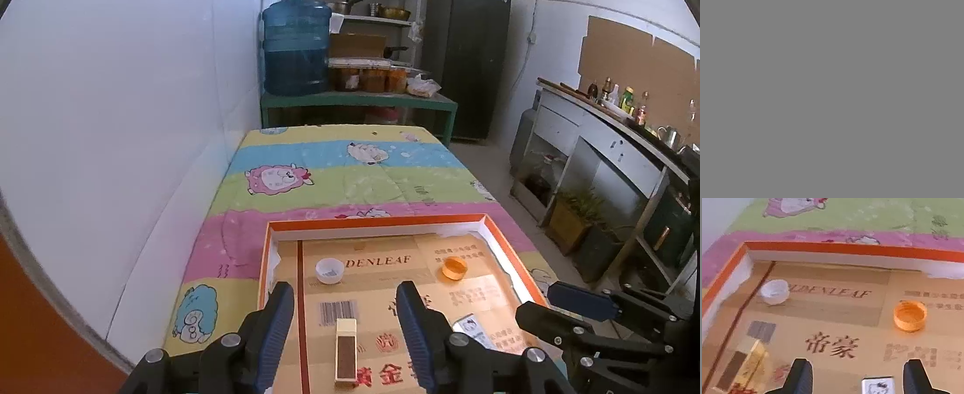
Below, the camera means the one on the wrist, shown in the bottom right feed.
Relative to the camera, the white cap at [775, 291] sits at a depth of 30 cm.
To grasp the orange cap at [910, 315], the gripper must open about 3 cm.
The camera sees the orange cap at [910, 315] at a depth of 26 cm.
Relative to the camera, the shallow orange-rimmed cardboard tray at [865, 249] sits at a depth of 31 cm.
